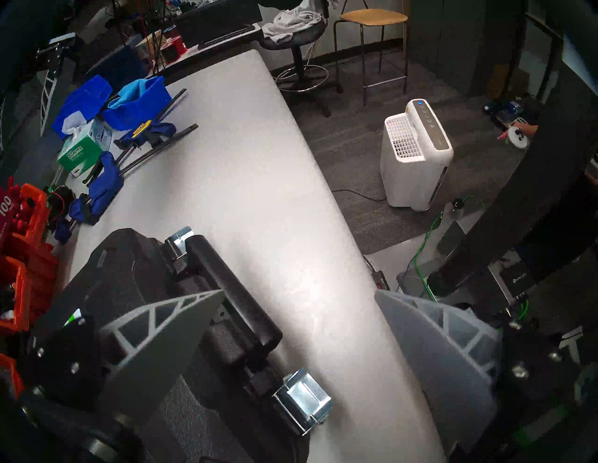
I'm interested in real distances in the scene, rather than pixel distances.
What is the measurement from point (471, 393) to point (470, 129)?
78.89 inches

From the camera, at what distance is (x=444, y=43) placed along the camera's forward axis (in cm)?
156.6

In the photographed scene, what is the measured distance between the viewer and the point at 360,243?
118.6 cm

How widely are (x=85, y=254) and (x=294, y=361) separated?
16.50 inches

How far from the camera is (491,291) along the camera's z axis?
0.713 meters

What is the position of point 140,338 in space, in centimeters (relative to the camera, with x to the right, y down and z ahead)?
(-5.5, 3.7, 7.0)

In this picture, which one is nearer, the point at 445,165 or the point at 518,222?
the point at 518,222

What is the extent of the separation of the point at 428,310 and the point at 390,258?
3.493ft

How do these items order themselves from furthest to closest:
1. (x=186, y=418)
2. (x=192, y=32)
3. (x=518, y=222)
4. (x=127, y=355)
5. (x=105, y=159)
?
(x=192, y=32) > (x=105, y=159) > (x=518, y=222) > (x=186, y=418) > (x=127, y=355)

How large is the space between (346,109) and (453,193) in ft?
3.504

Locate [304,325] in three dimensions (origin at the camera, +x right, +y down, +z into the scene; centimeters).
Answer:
(0.7, 9.8, 23.5)

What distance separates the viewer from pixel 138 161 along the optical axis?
42.5 cm

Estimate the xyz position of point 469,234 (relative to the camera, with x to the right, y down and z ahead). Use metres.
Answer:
(0.433, 0.005, 0.530)

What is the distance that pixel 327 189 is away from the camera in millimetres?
321

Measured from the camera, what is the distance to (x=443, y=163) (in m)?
0.888

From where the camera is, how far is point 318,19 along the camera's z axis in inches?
51.45

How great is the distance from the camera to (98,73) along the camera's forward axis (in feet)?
2.007

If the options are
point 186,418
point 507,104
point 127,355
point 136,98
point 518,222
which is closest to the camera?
point 127,355

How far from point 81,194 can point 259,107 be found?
1.466 feet

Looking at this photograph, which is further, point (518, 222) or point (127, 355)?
point (518, 222)

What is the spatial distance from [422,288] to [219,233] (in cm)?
87.3

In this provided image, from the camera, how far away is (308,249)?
276mm

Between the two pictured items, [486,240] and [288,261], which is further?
[486,240]
